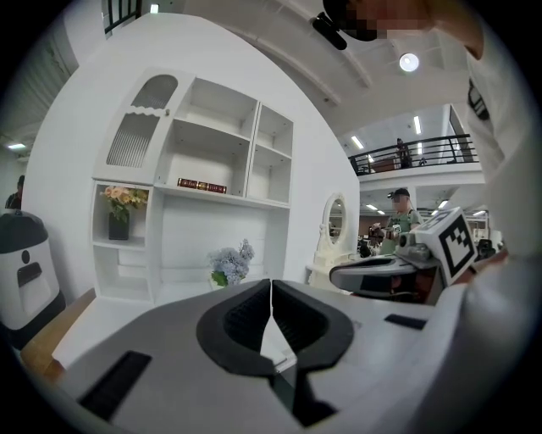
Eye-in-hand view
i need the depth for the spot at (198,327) Depth: 1.5 inches.
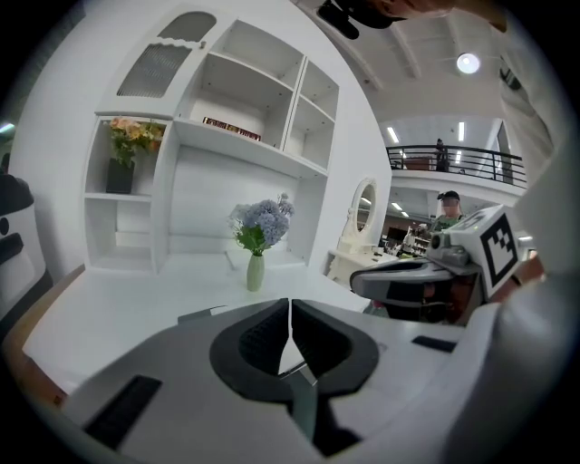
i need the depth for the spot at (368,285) Depth: 5.0 inches.
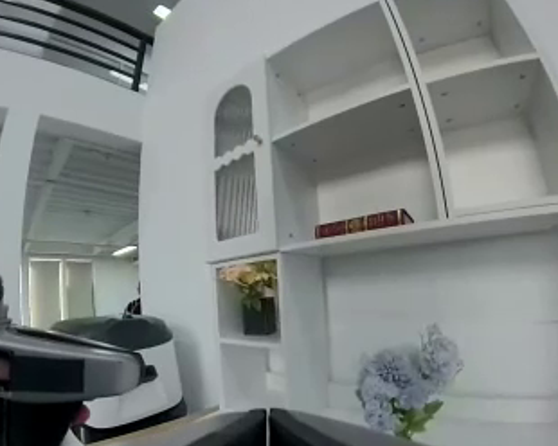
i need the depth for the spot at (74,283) Depth: 200.9 inches.
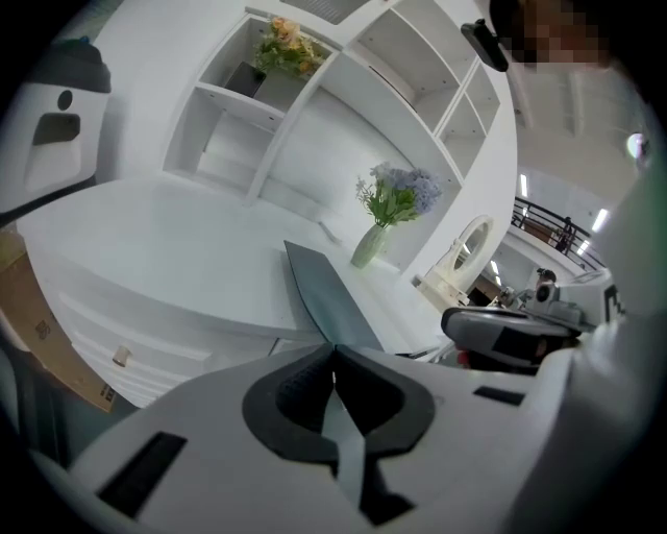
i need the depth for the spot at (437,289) Depth: 42.3 inches.
